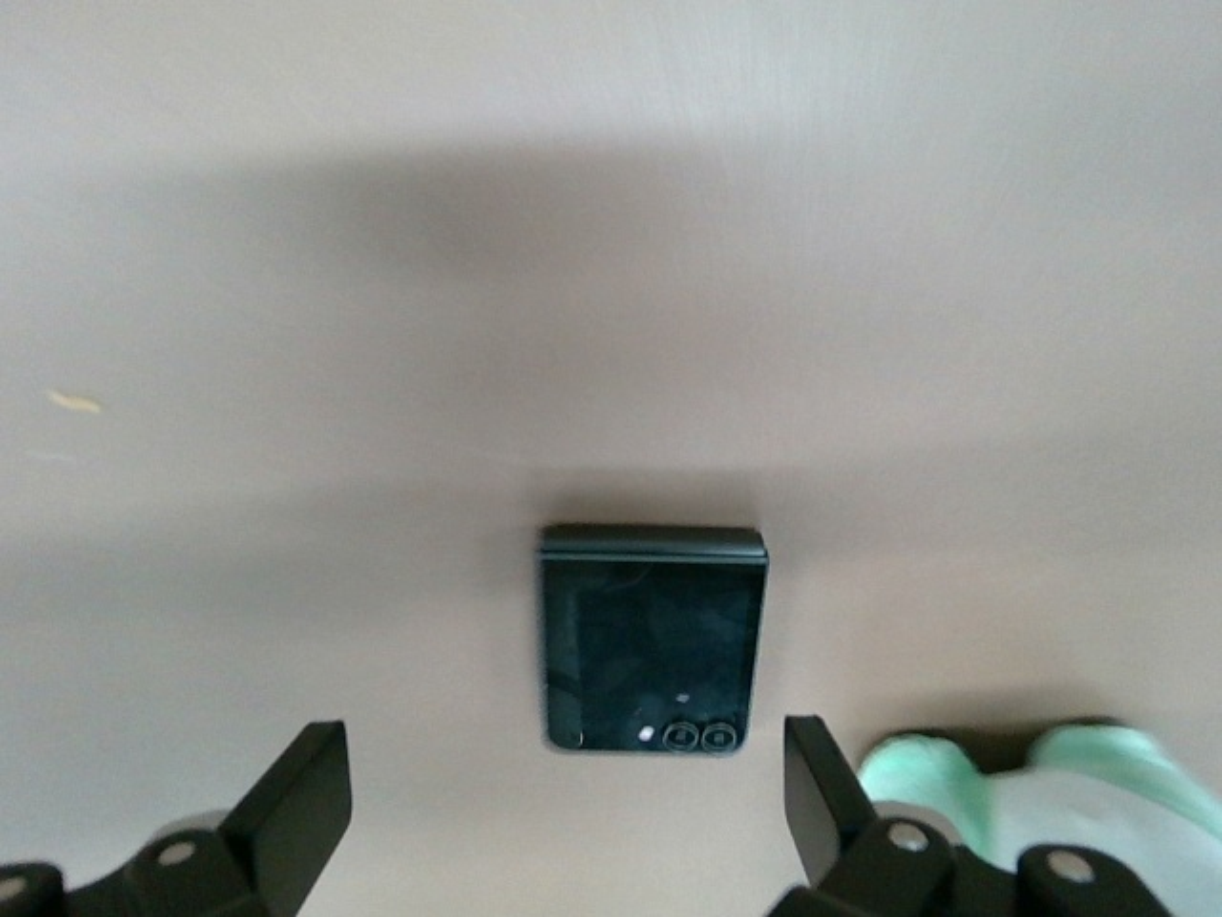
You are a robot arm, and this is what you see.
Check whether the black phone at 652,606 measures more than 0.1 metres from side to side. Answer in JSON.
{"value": false}
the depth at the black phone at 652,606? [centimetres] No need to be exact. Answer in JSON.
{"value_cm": 24}
